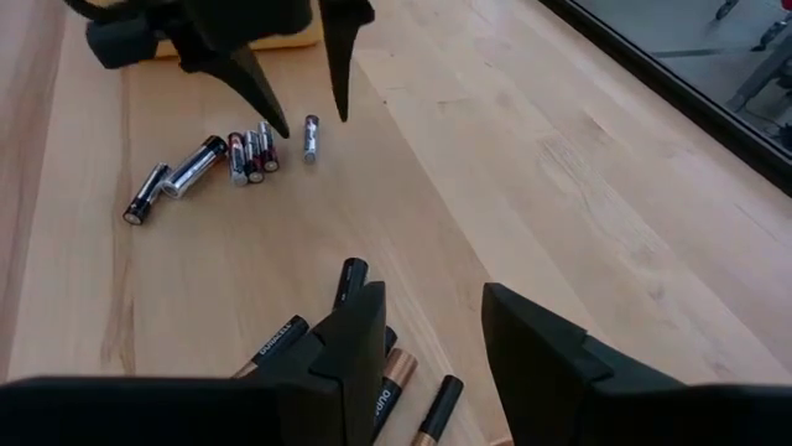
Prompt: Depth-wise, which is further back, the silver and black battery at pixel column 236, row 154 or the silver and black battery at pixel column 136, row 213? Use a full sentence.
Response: Of the silver and black battery at pixel column 236, row 154 and the silver and black battery at pixel column 136, row 213, the one farther from the camera is the silver and black battery at pixel column 236, row 154.

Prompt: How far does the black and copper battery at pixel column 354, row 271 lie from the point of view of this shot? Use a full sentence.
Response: Measured from the camera, the black and copper battery at pixel column 354, row 271 is 21.5 cm away.

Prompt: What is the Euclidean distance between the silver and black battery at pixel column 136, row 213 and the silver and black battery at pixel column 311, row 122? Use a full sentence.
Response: As the crow flies, the silver and black battery at pixel column 136, row 213 to the silver and black battery at pixel column 311, row 122 is 12.9 cm.

